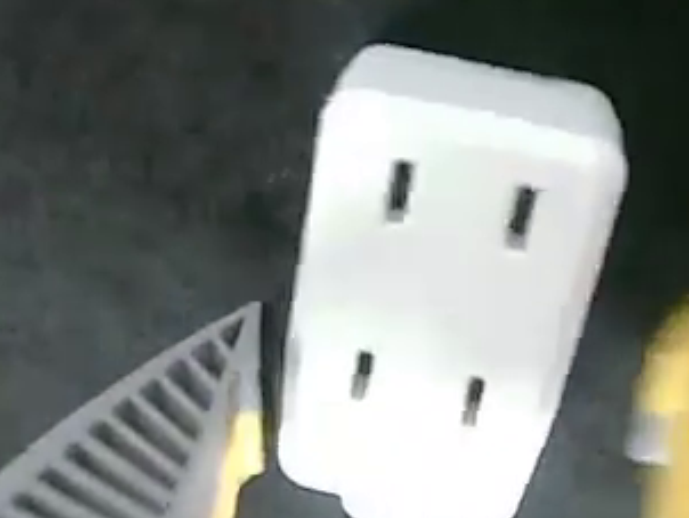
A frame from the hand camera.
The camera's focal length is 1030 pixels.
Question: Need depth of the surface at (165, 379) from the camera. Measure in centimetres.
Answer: 11.1 cm

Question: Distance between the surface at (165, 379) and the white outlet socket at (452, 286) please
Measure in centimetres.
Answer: 3.2 cm

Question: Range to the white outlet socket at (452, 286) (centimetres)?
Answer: 11.2 cm

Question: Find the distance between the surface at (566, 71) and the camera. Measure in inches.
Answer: 4.7 in

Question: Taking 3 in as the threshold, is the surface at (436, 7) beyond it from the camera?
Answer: yep

